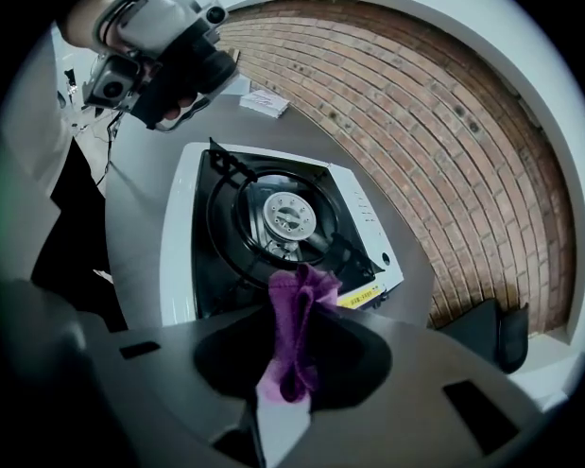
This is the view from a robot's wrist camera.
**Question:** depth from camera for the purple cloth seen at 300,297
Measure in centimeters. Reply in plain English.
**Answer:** The camera is separated from the purple cloth seen at 300,297 by 9.5 centimeters.

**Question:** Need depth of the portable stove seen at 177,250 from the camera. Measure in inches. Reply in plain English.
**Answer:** The distance from the camera to the portable stove seen at 177,250 is 4.2 inches.

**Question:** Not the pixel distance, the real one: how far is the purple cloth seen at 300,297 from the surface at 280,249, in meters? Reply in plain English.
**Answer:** Going straight from the purple cloth seen at 300,297 to the surface at 280,249 covers 0.063 meters.

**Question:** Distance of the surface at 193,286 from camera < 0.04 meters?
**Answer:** No.

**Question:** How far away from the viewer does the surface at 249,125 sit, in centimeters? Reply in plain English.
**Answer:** Along the camera's viewing axis, the surface at 249,125 is 38.8 centimeters out.

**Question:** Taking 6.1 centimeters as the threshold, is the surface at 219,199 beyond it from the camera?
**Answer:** Yes.

